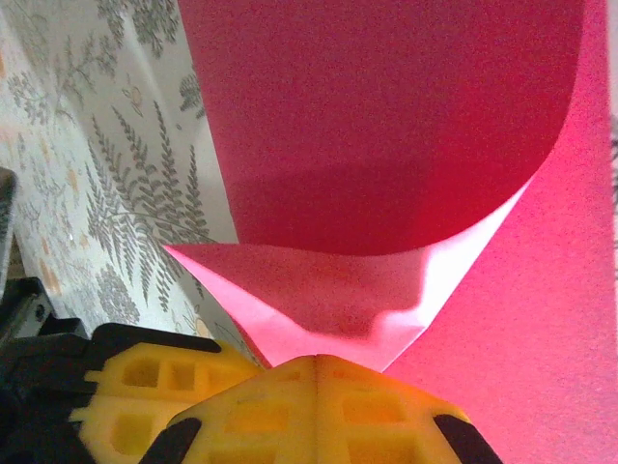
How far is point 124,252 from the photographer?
0.681 ft

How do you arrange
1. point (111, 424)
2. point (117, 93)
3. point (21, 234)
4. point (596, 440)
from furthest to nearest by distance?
1. point (21, 234)
2. point (117, 93)
3. point (111, 424)
4. point (596, 440)

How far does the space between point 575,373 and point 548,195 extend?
32 mm

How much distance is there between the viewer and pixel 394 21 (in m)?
0.071

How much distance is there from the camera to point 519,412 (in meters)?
0.075

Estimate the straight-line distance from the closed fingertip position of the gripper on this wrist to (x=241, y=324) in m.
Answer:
0.032

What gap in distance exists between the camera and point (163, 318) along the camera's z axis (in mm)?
191

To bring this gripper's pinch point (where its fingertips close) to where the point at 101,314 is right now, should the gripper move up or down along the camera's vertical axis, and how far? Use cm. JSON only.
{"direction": "down", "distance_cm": 2.6}

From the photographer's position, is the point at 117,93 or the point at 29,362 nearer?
the point at 29,362

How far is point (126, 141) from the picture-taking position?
0.557 ft

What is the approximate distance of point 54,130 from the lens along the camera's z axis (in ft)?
0.807

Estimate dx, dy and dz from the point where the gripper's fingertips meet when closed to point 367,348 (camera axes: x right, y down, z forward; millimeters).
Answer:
(13, -7, 1)

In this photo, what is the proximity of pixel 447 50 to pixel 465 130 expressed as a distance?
14 mm

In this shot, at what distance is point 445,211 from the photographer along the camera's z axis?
0.242 feet

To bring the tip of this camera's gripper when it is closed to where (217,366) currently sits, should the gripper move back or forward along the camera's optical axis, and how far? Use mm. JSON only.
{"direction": "forward", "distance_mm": 26}

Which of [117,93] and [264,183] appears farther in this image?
[117,93]

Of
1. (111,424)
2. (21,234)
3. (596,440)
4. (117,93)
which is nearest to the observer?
(596,440)

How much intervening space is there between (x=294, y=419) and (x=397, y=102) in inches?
2.43

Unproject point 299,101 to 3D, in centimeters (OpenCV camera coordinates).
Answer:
(-0.3, -3.2, 9.2)

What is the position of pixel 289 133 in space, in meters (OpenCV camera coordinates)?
(-0.006, -0.025, 0.098)

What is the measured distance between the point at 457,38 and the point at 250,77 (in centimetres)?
5.7

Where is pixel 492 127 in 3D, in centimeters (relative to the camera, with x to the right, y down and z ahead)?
(3.1, -1.8, 6.5)

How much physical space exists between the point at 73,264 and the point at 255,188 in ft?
0.849

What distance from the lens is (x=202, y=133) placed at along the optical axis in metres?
0.125

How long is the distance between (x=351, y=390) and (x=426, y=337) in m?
0.024

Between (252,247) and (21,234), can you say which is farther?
(21,234)

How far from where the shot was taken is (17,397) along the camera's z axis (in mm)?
95
